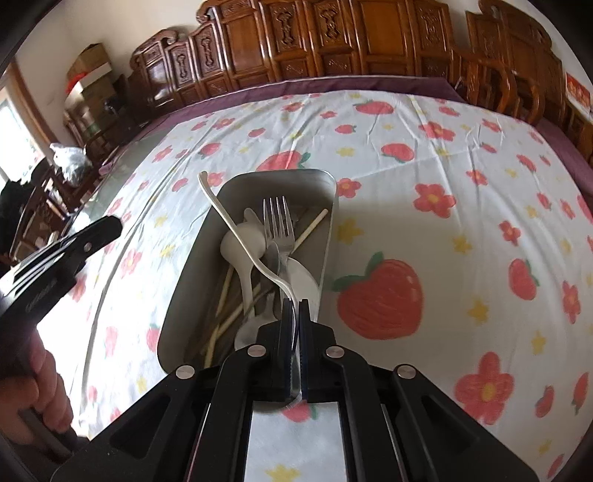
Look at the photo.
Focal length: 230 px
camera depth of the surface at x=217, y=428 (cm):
4.3
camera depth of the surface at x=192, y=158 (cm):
40.7
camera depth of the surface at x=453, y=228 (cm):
20.2
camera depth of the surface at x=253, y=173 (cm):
23.2
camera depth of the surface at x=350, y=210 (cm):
24.5
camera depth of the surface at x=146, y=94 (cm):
112.3
